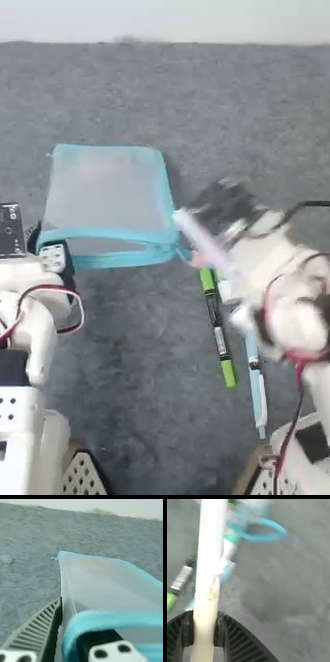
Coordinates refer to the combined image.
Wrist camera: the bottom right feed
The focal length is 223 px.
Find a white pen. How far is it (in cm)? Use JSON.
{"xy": [211, 538], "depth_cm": 11.7}
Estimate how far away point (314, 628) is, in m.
0.272
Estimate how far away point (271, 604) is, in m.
0.263
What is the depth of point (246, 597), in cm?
25.9
